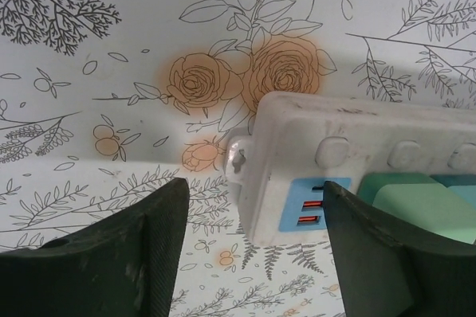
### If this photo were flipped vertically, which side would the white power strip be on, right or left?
Right.

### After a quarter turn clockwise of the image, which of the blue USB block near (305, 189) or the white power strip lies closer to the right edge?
The white power strip.

